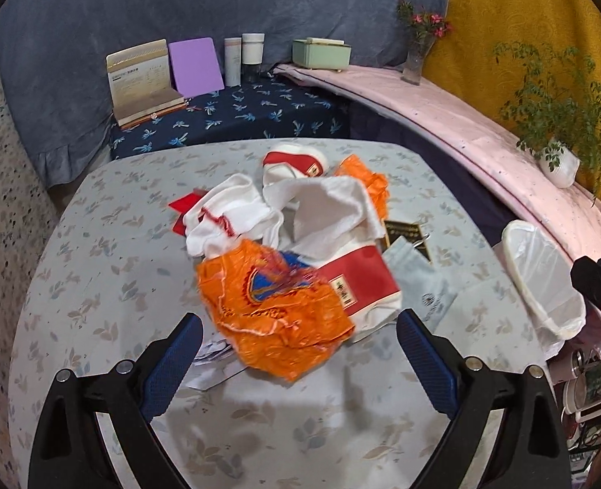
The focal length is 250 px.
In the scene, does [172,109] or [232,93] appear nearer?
[172,109]

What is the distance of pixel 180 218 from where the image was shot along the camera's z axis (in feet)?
0.918

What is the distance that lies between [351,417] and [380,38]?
134.0 cm

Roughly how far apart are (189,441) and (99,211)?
335mm

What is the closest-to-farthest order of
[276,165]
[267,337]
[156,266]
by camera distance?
[267,337]
[156,266]
[276,165]

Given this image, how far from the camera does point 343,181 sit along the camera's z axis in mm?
207

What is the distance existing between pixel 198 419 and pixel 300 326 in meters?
0.118

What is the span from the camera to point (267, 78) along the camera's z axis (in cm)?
83.7

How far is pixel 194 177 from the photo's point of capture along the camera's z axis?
34.5 cm

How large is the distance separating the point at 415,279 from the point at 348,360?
0.106m

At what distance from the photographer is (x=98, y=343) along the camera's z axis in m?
0.174

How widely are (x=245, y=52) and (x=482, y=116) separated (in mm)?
1000

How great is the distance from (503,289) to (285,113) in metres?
0.630

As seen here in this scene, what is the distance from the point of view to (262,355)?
0.152 metres

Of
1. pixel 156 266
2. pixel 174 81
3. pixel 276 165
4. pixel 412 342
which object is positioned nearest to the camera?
pixel 412 342

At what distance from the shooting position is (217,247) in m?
0.219

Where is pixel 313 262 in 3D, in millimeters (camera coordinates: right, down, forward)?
(10, 15, 211)

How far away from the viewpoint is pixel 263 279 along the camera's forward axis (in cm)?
21.2

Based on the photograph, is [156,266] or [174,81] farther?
[174,81]

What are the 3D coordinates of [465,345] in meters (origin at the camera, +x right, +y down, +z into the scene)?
(0.172, 0.106, 0.207)

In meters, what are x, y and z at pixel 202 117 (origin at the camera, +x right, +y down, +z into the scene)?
(-0.252, -0.325, 0.556)

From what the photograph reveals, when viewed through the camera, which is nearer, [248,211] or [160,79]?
[248,211]

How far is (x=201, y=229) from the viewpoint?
22.2 cm
